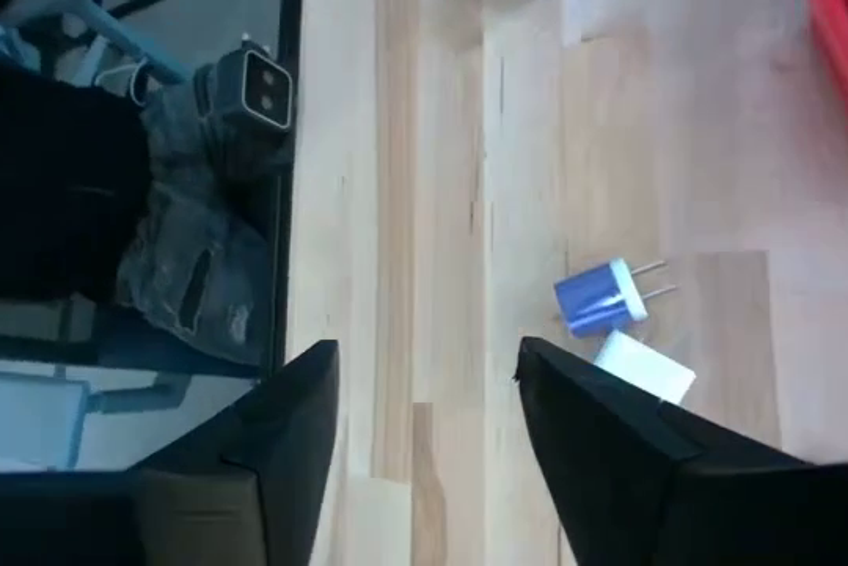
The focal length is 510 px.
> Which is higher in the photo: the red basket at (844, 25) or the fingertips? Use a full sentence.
The red basket at (844, 25) is higher in the photo.
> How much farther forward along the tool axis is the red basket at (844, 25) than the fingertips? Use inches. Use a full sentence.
For the fingertips to be even with the red basket at (844, 25), the arm must advance 4.5 inches.
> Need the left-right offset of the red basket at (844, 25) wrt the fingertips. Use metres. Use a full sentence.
Centering the tool tip on the red basket at (844, 25) calls for a sideways translation of 0.157 metres to the right.
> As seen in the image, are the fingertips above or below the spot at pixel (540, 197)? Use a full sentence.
In the image, the fingertips are below the spot at pixel (540, 197).
